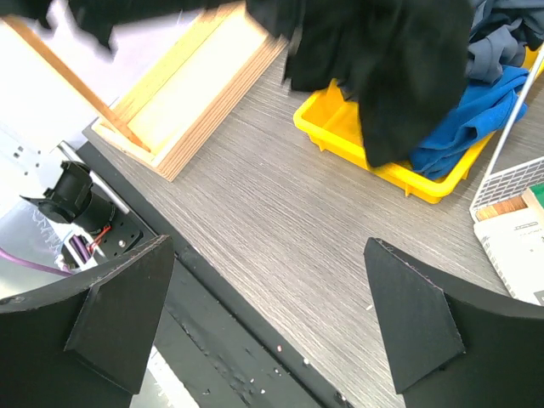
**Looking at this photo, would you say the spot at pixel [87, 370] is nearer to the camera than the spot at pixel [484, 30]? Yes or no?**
Yes.

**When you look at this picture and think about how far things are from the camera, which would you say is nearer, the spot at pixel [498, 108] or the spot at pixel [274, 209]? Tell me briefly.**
Closer: the spot at pixel [498, 108]

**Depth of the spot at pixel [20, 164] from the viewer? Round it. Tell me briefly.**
Approximately 43 cm.

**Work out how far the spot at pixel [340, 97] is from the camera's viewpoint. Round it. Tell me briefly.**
About 55 cm.

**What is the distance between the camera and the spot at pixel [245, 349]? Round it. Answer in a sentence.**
I'd say 42 cm.

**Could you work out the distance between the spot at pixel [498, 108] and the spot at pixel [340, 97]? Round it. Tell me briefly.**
approx 24 cm

